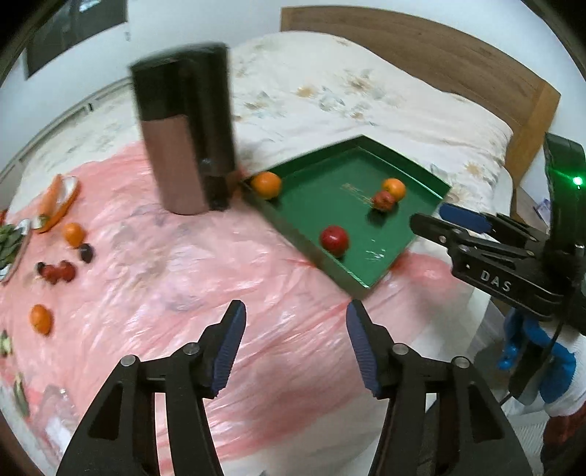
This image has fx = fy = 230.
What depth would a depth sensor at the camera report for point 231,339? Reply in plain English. About 9.2 cm from the camera.
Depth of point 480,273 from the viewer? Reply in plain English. That's 9.4 cm.
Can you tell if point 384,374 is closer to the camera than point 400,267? yep
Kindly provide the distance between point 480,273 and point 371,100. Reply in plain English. The distance is about 69.6 cm.
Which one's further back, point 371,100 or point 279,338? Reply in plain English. Point 371,100, I'd say.
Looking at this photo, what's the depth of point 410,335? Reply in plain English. Point 410,335 sits about 19.0 cm away.
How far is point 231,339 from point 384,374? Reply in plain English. Estimated: 6.5 cm.
